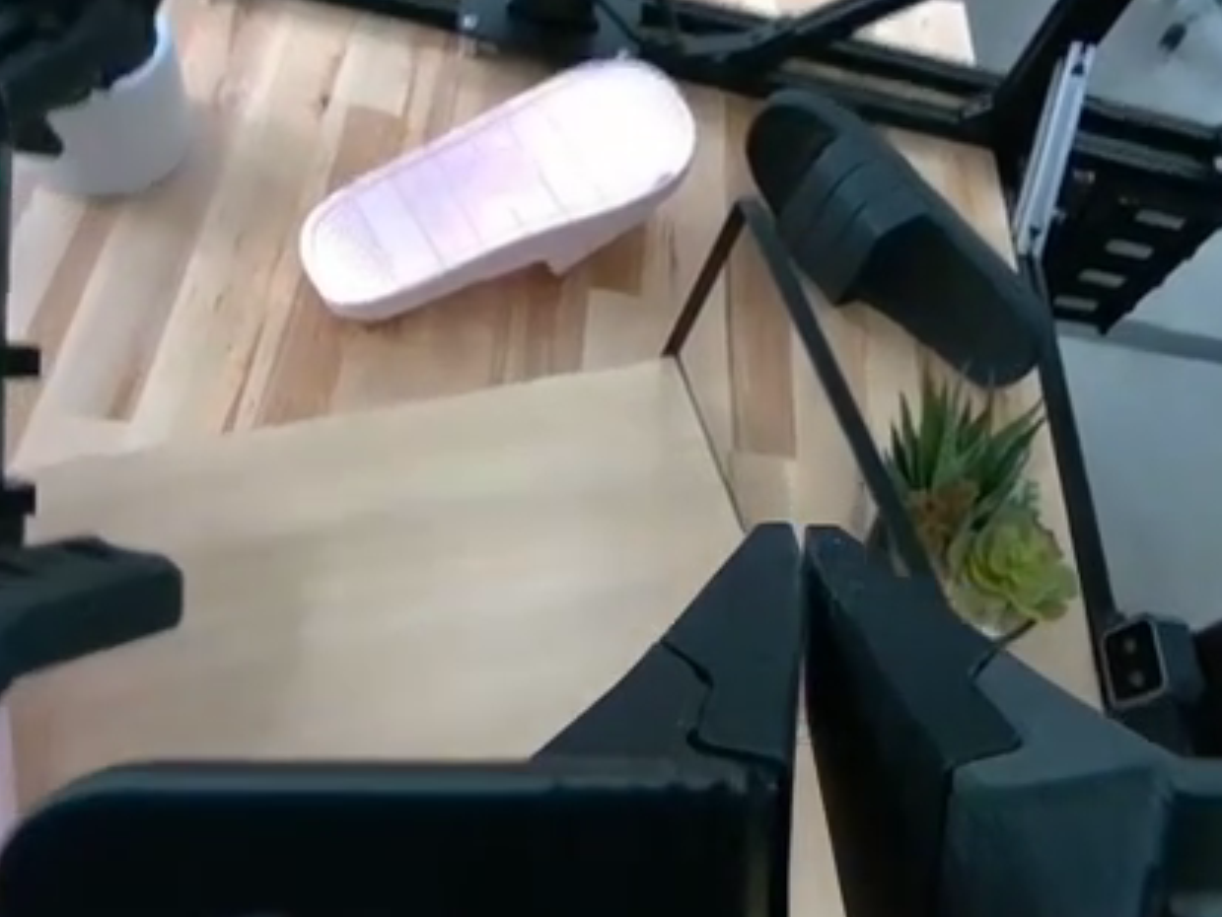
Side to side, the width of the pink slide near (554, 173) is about 9.2 cm.
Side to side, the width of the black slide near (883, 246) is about 9.4 cm.
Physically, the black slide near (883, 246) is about 23.7 cm in length.
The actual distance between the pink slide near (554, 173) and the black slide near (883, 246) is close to 20.3 cm.
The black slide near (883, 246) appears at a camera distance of 59.3 cm.
